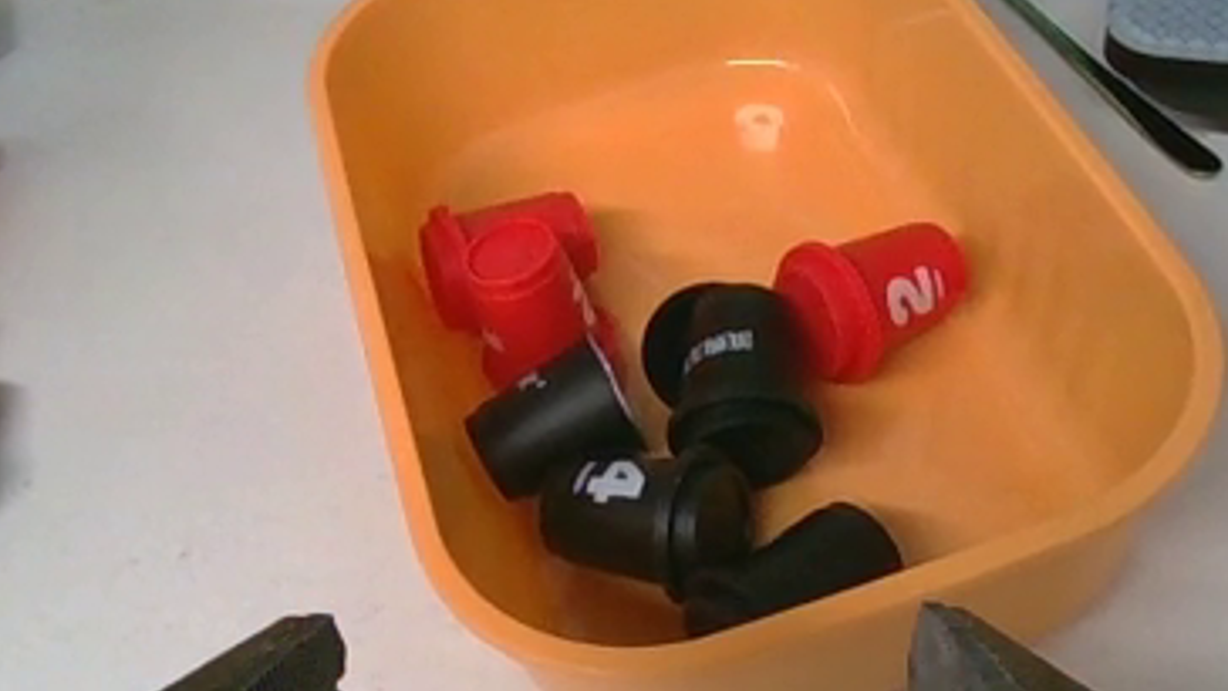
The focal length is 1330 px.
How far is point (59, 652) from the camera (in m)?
0.337
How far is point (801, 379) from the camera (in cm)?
31.8
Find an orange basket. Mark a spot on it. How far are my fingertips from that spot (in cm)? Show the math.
Where the fingertips would meet: pixel (573, 650), depth: about 14.9 cm
Orange basket: pixel (723, 52), depth: about 41.0 cm
Ahead = object depth - fingertip depth = 41.0 - 14.9 = 26.1 cm
Right of the fingertips: about 3.6 cm
Down from the fingertips: about -15.4 cm
Total distance = sqrt(ahead^2 + right^2 + down^2) = sqrt(26.1^2 + 3.6^2 + (-15.4)^2) = 30.5 cm
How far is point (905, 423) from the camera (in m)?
0.329
